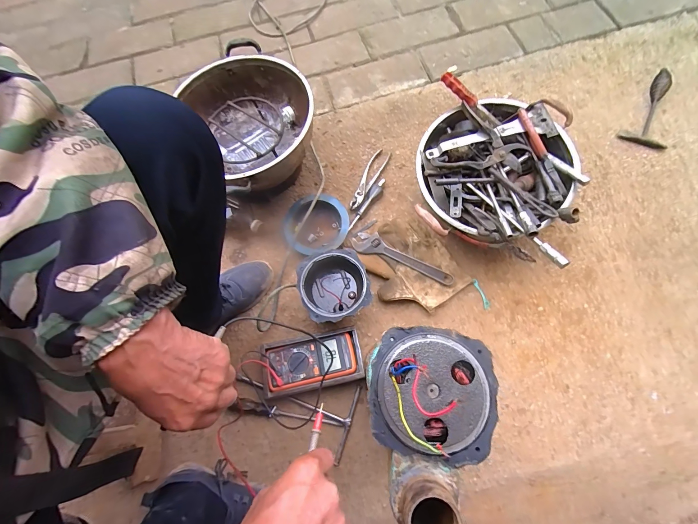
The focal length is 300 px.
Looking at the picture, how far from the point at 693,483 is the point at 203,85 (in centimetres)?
137.9

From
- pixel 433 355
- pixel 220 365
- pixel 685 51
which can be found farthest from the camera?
pixel 685 51

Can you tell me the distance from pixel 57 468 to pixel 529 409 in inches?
29.01

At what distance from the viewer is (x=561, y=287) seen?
684mm

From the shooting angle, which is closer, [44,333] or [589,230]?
[44,333]

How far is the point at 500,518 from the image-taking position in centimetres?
58.3

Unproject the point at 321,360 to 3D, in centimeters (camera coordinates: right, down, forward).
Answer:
(-5.7, 20.8, 62.6)

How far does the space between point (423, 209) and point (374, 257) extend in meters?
0.159

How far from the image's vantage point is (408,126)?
2.740 feet

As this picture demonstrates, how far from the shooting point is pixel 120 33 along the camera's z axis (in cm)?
93.2

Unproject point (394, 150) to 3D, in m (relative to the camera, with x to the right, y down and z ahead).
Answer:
(0.125, -0.307, 0.824)

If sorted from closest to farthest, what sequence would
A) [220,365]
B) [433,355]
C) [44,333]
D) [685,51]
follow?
[44,333], [220,365], [433,355], [685,51]

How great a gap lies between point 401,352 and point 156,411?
252mm

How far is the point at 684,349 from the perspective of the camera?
2.079ft

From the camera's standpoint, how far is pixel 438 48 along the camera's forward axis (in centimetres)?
90.7

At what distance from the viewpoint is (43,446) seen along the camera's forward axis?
282 millimetres

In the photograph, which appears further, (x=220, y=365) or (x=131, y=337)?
(x=220, y=365)

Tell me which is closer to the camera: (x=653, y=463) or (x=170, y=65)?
(x=653, y=463)

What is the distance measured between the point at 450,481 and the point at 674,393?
25.25 inches

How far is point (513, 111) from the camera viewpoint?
2.189 ft

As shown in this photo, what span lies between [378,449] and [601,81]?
1.134m

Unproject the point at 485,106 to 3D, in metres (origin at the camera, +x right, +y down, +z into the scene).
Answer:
(0.311, -0.352, 0.675)

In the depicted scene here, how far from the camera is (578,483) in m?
0.584
